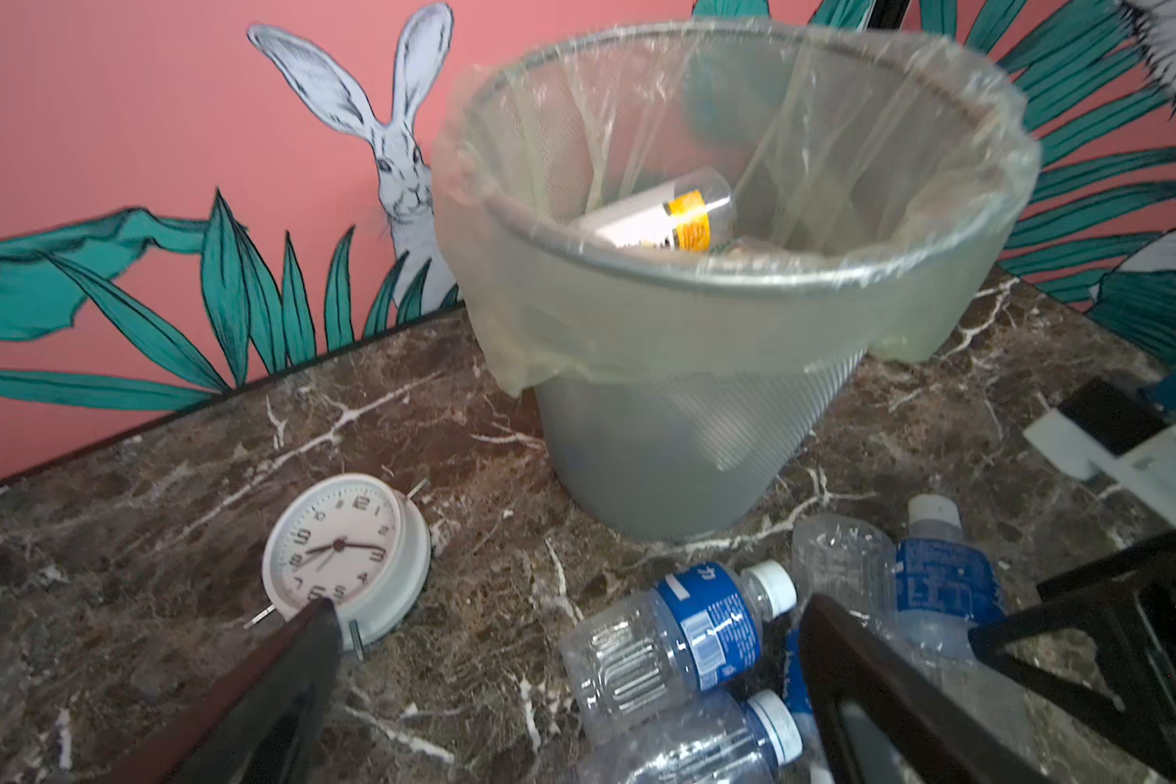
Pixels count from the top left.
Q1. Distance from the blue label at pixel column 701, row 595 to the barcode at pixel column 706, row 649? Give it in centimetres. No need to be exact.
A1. 3

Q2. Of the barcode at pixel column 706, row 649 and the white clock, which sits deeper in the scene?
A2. white clock

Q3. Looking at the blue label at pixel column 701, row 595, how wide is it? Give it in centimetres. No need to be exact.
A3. 4

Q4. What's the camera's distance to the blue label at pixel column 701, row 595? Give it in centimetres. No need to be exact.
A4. 30

